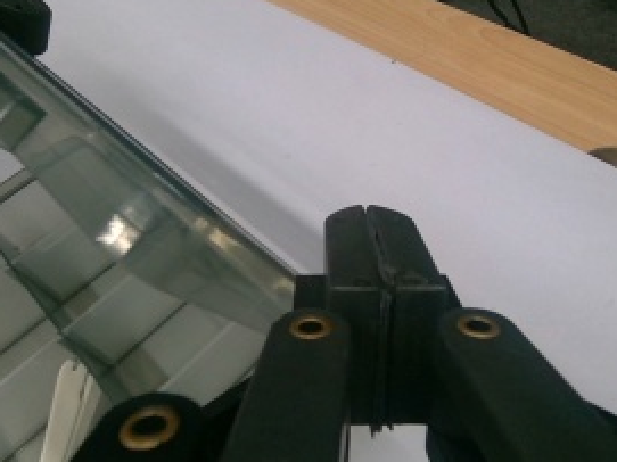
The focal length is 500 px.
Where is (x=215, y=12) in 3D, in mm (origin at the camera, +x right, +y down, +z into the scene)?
(-73, -172, 386)

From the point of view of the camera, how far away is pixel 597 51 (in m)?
1.257

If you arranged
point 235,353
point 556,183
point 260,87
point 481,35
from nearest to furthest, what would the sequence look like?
point 235,353 → point 556,183 → point 260,87 → point 481,35

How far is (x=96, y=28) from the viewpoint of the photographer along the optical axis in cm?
39.5

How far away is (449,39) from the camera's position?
360 mm

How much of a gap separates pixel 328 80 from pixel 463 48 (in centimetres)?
10.8

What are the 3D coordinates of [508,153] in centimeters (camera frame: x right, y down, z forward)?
(11.1, -4.3, 26.8)

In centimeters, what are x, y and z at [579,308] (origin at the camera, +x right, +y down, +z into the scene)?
(12.0, 3.4, 21.6)

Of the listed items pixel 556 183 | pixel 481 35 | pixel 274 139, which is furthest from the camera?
pixel 481 35

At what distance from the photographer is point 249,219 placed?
0.876 feet

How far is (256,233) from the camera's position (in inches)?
10.32

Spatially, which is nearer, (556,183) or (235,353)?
(235,353)

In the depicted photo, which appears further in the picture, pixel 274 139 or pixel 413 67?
pixel 413 67

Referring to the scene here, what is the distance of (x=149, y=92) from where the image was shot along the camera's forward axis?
34.1 centimetres

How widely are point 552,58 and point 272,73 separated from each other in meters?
0.194

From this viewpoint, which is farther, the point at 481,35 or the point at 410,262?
the point at 481,35

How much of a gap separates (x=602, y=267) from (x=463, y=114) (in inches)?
4.55

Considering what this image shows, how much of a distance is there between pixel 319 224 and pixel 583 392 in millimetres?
140

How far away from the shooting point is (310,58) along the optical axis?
13.30 inches

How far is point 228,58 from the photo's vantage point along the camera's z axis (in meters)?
0.351

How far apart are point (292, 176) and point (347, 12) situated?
0.190 m

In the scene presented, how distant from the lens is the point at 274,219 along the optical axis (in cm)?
26.5

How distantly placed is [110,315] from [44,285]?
0.052 metres
